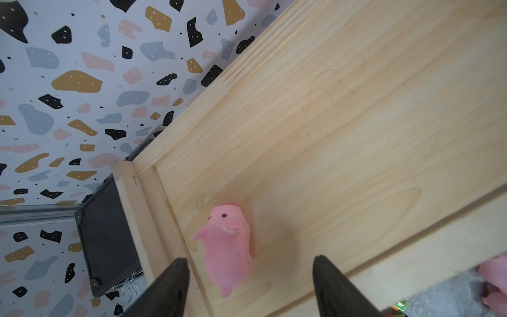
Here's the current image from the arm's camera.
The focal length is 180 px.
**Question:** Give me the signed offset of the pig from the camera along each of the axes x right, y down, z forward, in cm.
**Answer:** (-1.3, 4.6, 11.1)

